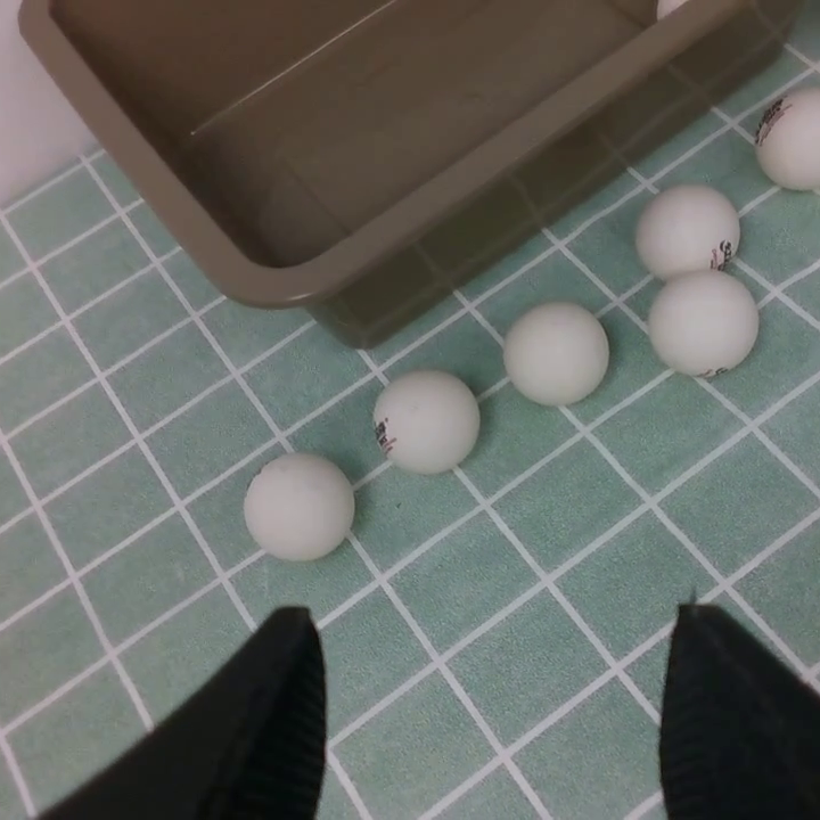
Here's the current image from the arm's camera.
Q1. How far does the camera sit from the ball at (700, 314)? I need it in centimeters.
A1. Around 37.3 centimeters.

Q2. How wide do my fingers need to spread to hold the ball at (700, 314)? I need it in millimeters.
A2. Around 40 millimeters.

